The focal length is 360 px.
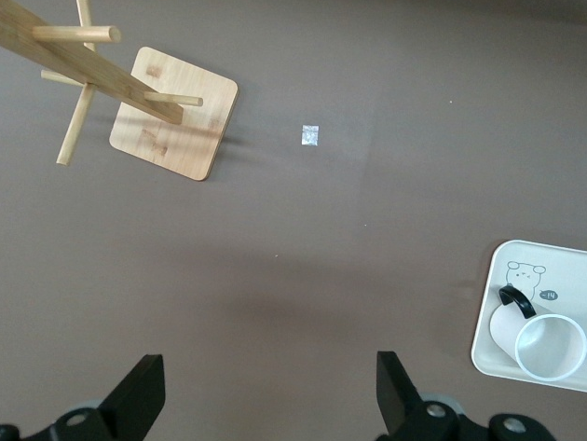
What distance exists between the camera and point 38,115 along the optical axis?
1.851 feet

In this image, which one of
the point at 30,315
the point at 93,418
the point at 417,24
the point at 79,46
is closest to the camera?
the point at 93,418

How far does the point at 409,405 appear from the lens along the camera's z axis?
0.369 feet

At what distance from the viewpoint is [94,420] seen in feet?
0.335

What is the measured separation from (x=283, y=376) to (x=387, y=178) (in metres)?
0.356

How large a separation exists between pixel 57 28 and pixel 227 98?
0.306m

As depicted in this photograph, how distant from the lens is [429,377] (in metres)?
0.574

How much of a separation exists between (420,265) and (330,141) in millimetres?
238

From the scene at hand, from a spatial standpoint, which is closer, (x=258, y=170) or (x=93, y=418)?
(x=93, y=418)

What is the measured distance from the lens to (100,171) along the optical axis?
0.568m

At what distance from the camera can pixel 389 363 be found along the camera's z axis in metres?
0.136

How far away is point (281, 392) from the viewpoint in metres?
0.586

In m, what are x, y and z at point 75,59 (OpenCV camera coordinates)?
(-0.179, -0.132, 0.295)

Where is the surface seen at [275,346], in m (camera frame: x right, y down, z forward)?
(-0.029, 0.203, 0.580)

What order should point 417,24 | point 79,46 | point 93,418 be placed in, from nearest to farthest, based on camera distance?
point 93,418 < point 79,46 < point 417,24

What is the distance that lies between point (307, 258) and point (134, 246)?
10.91 inches

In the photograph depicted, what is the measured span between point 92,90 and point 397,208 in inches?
16.63

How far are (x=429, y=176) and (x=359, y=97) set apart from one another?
160mm

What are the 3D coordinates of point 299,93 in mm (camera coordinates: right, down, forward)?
(9, -191, 546)

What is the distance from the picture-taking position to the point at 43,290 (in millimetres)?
588

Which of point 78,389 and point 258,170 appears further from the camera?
point 78,389

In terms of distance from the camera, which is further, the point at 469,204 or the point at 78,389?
the point at 78,389

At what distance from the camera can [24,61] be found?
55.8 cm
